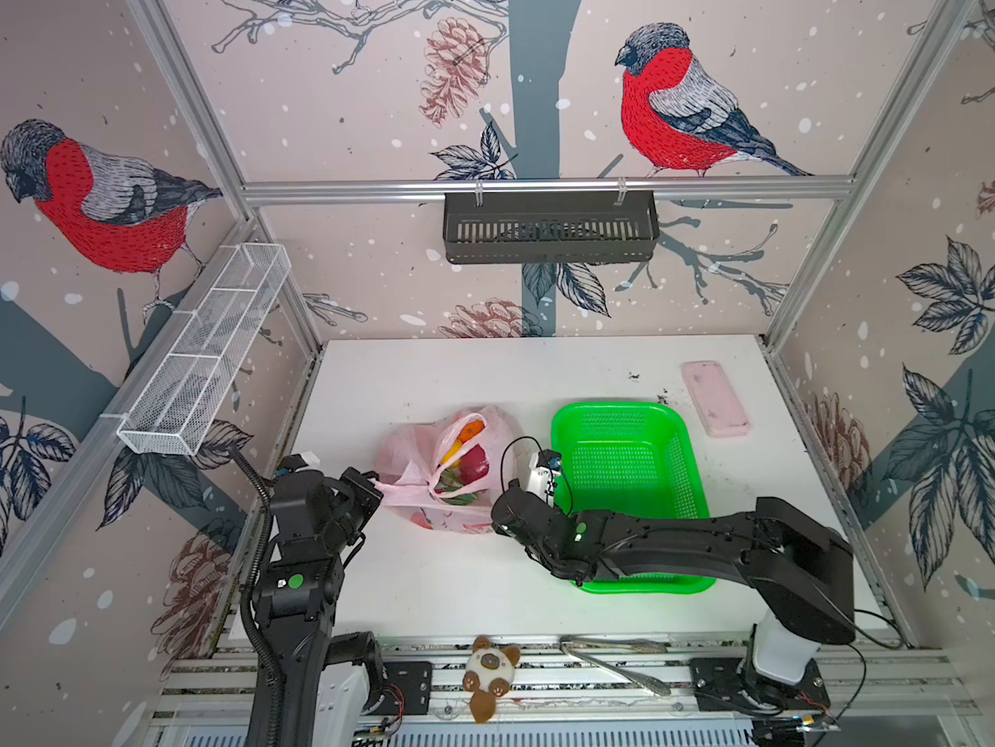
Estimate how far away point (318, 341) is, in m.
1.281
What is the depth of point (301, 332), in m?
1.232
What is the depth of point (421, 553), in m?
0.889
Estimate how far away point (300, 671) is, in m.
0.471
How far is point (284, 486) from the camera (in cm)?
57.5
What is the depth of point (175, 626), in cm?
78.4
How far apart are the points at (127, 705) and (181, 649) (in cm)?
11.0
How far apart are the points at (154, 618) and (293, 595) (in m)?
0.412
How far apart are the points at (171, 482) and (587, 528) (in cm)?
68.1
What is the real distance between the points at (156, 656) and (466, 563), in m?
0.491
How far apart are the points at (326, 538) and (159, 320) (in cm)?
47.7
